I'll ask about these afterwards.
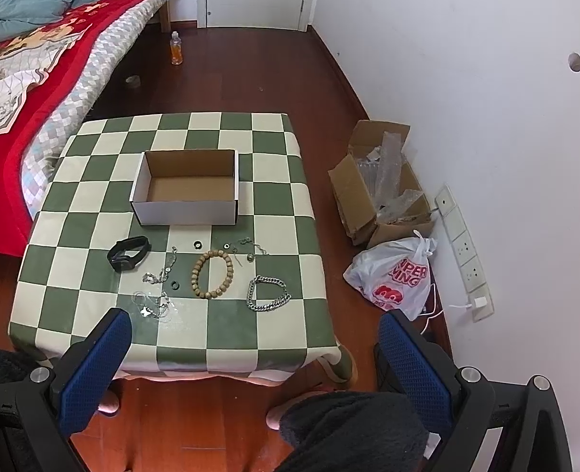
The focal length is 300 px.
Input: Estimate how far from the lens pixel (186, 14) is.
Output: ~1797 mm
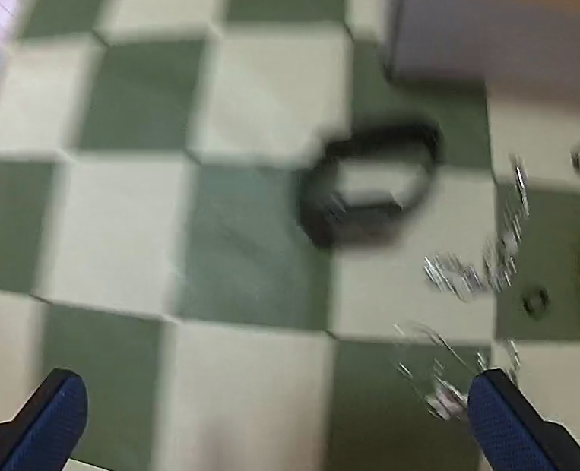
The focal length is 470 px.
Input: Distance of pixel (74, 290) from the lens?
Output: ~216 mm
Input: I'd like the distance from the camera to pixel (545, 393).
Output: ~188 mm
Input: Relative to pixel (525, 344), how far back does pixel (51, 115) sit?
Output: ~45 mm
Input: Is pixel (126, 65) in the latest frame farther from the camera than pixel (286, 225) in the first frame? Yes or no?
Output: no
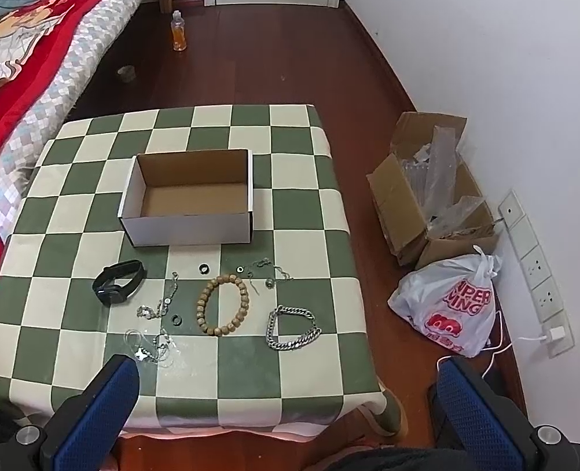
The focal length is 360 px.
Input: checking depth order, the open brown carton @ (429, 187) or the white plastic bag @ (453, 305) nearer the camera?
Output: the white plastic bag
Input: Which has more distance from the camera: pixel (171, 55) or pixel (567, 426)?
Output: pixel (171, 55)
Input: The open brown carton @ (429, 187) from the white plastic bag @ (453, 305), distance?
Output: ~404 mm
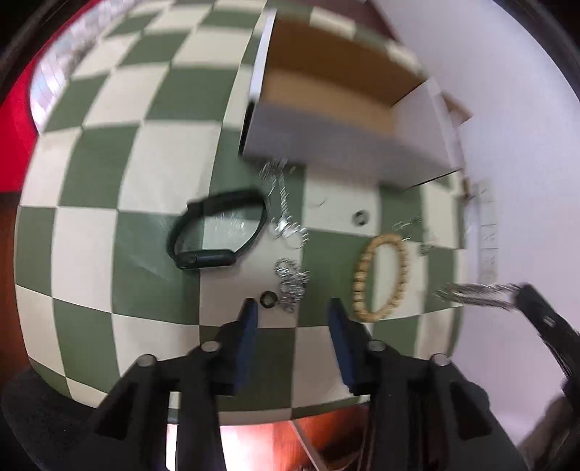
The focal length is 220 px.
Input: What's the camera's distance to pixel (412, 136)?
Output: ~197 mm
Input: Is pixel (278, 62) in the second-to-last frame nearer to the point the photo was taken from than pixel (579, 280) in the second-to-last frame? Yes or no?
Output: no
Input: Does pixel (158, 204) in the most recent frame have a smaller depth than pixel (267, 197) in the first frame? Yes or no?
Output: yes
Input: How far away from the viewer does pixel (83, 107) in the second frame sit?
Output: ~238 mm
